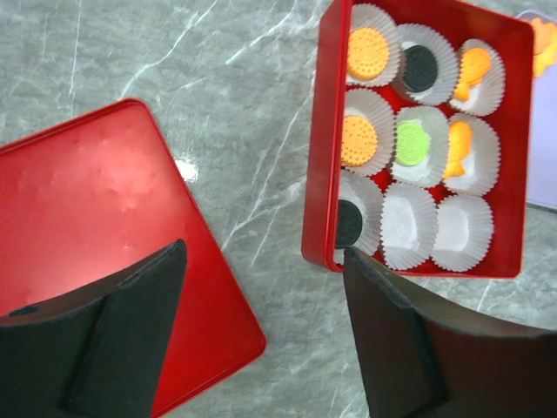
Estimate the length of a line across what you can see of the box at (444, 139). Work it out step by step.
Actual size: about 21.2 cm
Edge pixels: (310, 128), (528, 146)
Apparent size = sqrt((528 - 310)^2 + (146 - 128)^2) = 219 px
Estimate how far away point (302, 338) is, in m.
0.32
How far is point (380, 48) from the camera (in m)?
0.33
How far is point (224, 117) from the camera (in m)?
0.31
